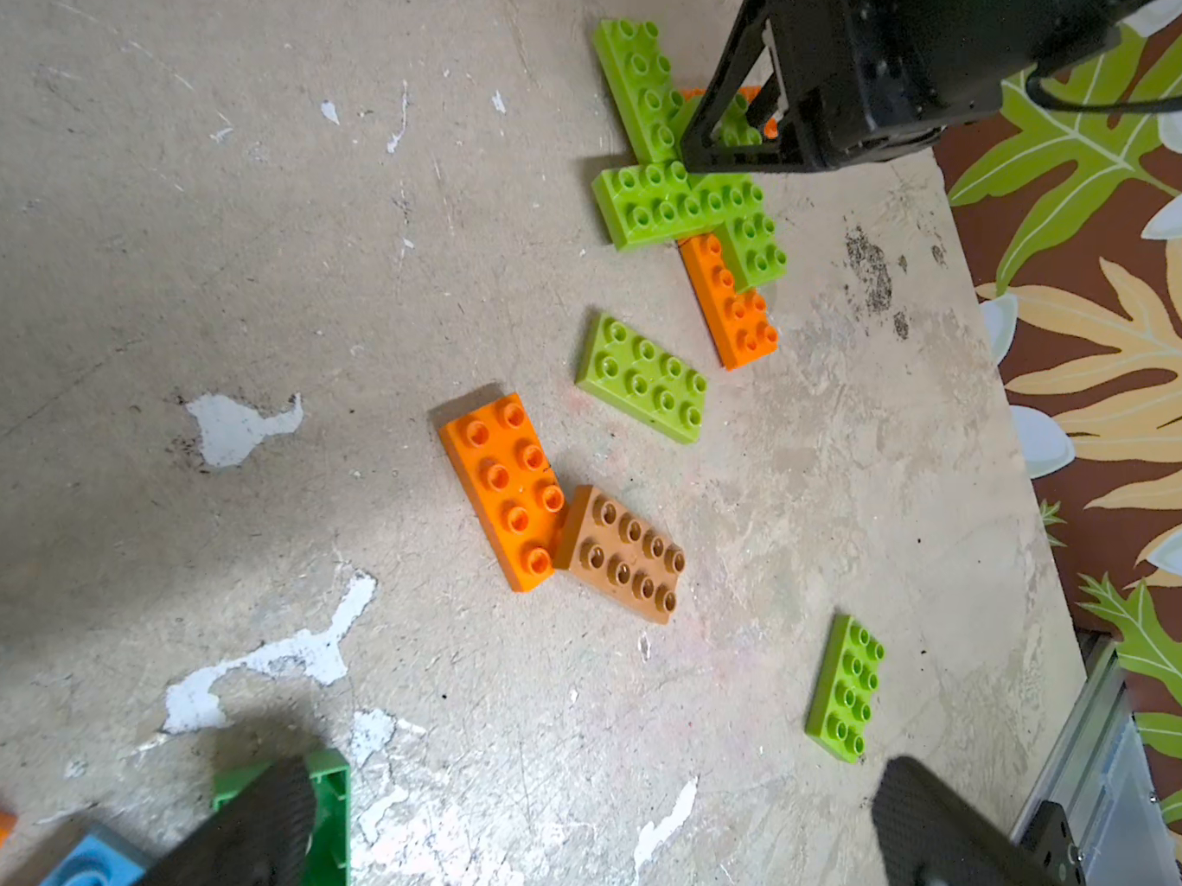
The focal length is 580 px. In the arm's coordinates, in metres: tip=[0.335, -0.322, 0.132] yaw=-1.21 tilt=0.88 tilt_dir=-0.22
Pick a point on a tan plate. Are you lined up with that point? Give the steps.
Tan plate: pixel (624, 550)
Going straight down, the gripper lands at: (400, 703)
Gap right in the image ≈ 0.076 m
Gap up in the image ≈ 0.049 m
Image right, in the arm's axes = (cos(yaw), sin(yaw)) = (cos(-1.21), sin(-1.21)) = (0.353, -0.936)
Image up, in the arm's axes = (-sin(yaw), cos(yaw)) = (0.936, 0.353)
Move = gap right × image right + gap up × image up = 0.076 × (0.353, -0.936) + 0.049 × (0.936, 0.353) = (0.073, -0.054) m
New position = tip + move = (0.335, -0.322) + (0.073, -0.054) = (0.408, -0.376) m
Length of the move = √(0.073² + (-0.054)²) = 0.091 m
Lined up (within 0.02 m)? 0.091 ≥ 0.02, so no
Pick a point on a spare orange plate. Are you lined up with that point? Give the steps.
Spare orange plate: pixel (508, 493)
Going straight down, the gripper lands at: (400, 703)
Gap right in the image ≈ 0.030 m
Gap up in the image ≈ 0.067 m
Image right, in the arm's axes = (cos(yaw), sin(yaw)) = (cos(-1.21), sin(-1.21)) = (0.353, -0.936)
Image up, in the arm's axes = (-sin(yaw), cos(yaw)) = (0.936, 0.353)
Move = gap right × image right + gap up × image up = 0.030 × (0.353, -0.936) + 0.067 × (0.936, 0.353) = (0.073, -0.004) m
New position = tip + move = (0.335, -0.322) + (0.073, -0.004) = (0.408, -0.326) m
Length of the move = √(0.073² + (-0.004)²) = 0.073 m
Lined up (within 0.02 m)? 0.073 ≥ 0.02, so no
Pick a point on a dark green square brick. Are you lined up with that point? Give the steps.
Dark green square brick: pixel (332, 842)
Going straight down, the gripper lands at: (400, 703)
Gap right in the image ≈ -0.021 m
Gap up in the image ≈ -0.028 m
Image right, in the arm's axes = (cos(yaw), sin(yaw)) = (cos(-1.21), sin(-1.21)) = (0.353, -0.936)
Image up, in the arm's axes = (-sin(yaw), cos(yaw)) = (0.936, 0.353)
Move = gap right × image right + gap up × image up = -0.021 × (0.353, -0.936) + (-0.028) × (0.936, 0.353) = (-0.034, 0.010) m
New position = tip + move = (0.335, -0.322) + (-0.034, 0.010) = (0.301, -0.312) m
Length of the move = √((-0.034)² + 0.010²) = 0.035 m
Lined up (within 0.02 m)? 0.035 ≥ 0.02, so no
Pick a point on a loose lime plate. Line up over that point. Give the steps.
Loose lime plate: pixel (642, 378)
Going straight down, the gripper lands at: (400, 703)
Gap right in the image ≈ 0.088 m
Gap up in the image ≈ 0.120 m
Image right, in the arm's axes = (cos(yaw), sin(yaw)) = (cos(-1.21), sin(-1.21)) = (0.353, -0.936)
Image up, in the arm's axes = (-sin(yaw), cos(yaw)) = (0.936, 0.353)
Move = gap right × image right + gap up × image up = 0.088 × (0.353, -0.936) + 0.120 × (0.936, 0.353) = (0.143, -0.040) m
New position = tip + move = (0.335, -0.322) + (0.143, -0.040) = (0.478, -0.362) m
Length of the move = √(0.143² + (-0.040)²) = 0.148 m
Already lined up (within 0.02 m)? 0.148 ≥ 0.02, so no
